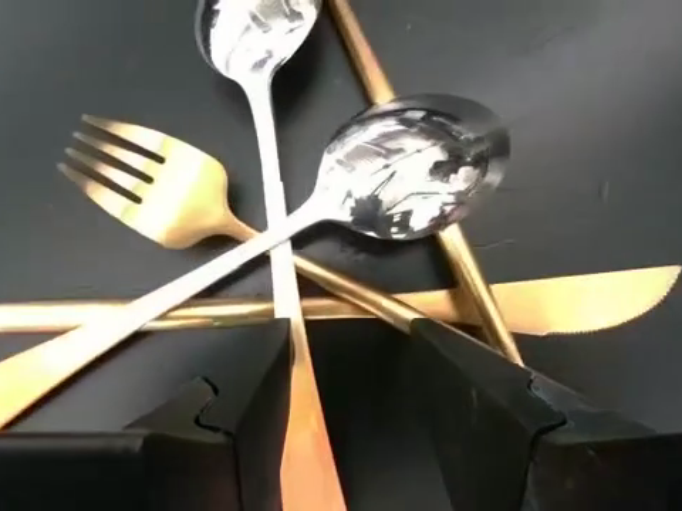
**Question:** From this vantage point, how far off is the gold fork at (155, 179)? Roughly is fine.
**Answer:** 11 cm.

**Question:** Is the gold serrated knife at (559, 297) more than 20 cm from where the picture was taken? (Y/N)
**Answer:** N.

**Question:** Report the point-to-point distance between the gold fork at (155, 179) and the gold serrated knife at (559, 297). Roughly is fine.
**Answer:** 10 cm.

**Question:** i need the depth for the surface at (435, 440)
Roughly is fine.
**Answer:** 9 cm.

**Question:** Quick check: how far is the surface at (405, 178) from the surface at (20, 114)? Roughly is fine.
**Answer:** 10 cm.

